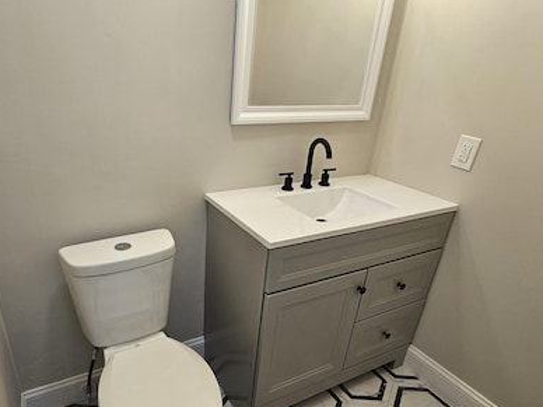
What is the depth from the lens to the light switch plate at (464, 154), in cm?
139.2
